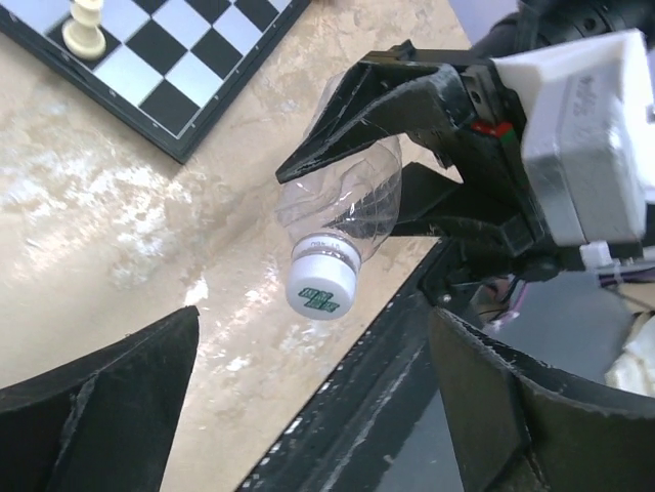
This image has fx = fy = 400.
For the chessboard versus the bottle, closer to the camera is the bottle.
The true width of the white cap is 2.9 cm.
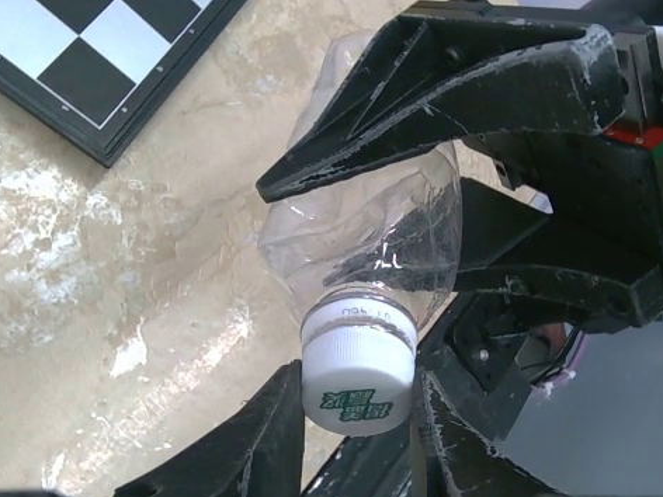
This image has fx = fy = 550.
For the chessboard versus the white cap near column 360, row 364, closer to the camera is the white cap.
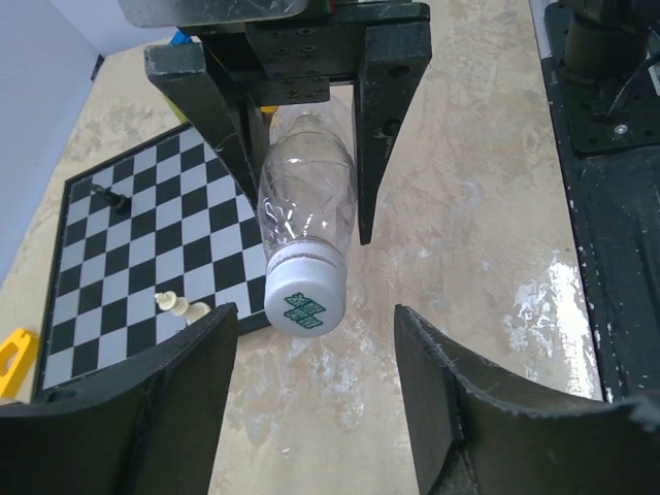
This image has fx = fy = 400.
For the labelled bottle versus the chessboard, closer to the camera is the labelled bottle.
